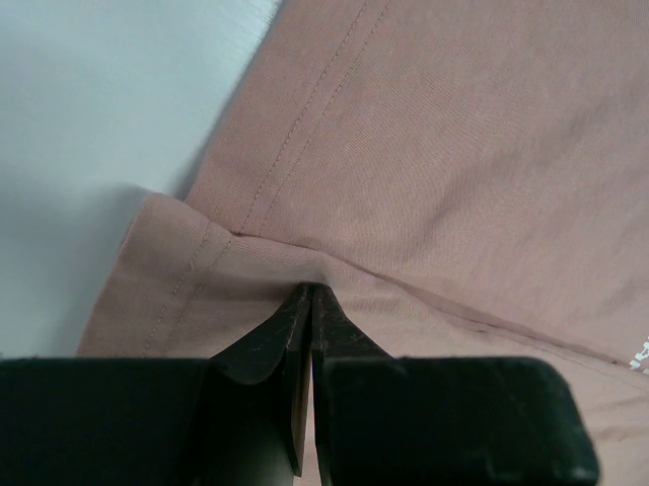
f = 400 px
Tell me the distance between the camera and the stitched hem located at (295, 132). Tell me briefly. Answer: I'd say 5.0 inches.
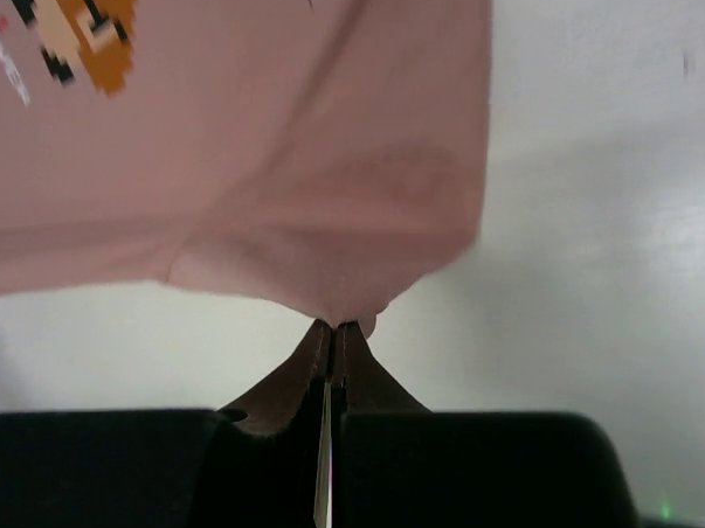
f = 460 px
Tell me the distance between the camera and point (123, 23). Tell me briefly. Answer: I'd say 10.7 inches.
